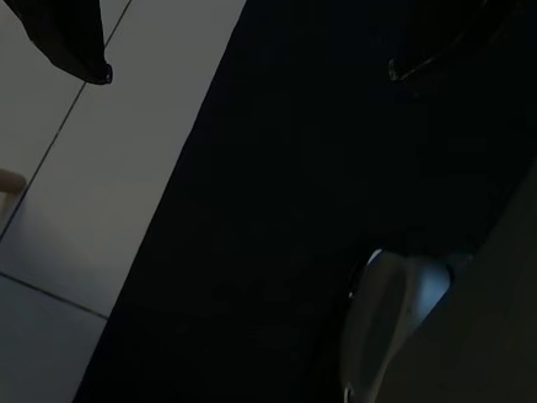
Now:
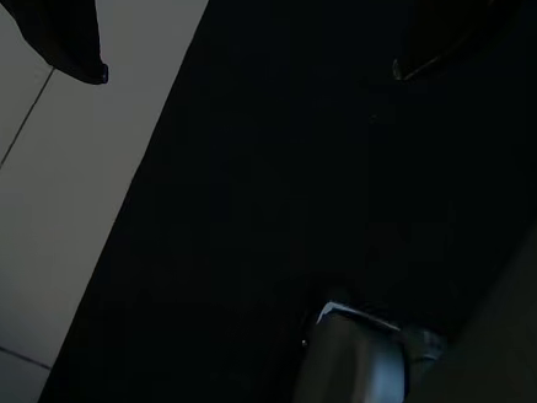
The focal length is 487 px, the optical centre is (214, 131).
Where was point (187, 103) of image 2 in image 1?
[234, 77]
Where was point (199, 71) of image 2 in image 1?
[246, 47]
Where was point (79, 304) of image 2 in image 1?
[133, 260]
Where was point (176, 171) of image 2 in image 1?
[224, 140]
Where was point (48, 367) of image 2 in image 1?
[105, 317]
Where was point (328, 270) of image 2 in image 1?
[371, 234]
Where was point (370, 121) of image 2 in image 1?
[413, 95]
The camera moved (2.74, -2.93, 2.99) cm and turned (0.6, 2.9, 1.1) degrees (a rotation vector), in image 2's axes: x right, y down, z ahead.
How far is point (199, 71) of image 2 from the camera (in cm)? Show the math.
Match in image 1: (246, 47)
Lens distortion: small
Without the rotation = (246, 47) rotated by (-0.6, -2.9, -1.1) degrees = (220, 52)
Disparity in x = 220 - 199 = 21 px
Pixels from centre = 220 - 214 = 6 px
Depth = (focal length * move right - pixels from centre * move ahead) / disparity = (487 * 2.74 - 6 * 2.99) / 21 = (1334.38 - 17.94) / 21 = 1316.44 / 21 = 62.7 cm
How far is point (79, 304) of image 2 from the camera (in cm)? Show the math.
Match in image 1: (133, 260)
Lens distortion: small
Without the rotation = (133, 260) rotated by (-0.6, -2.9, -1.1) degrees = (110, 269)
Disparity in y = 269 - 304 = -35 px
Pixels from centre = 269 - 131 = 138 px
Depth = (focal length * move down - pixels from centre * move ahead) / disparity = (487 * (-2.93) - 138 * 2.99) / (-35) = (-1426.91 - 412.62) / (-35) = -1839.53 / (-35) = 52.6 cm
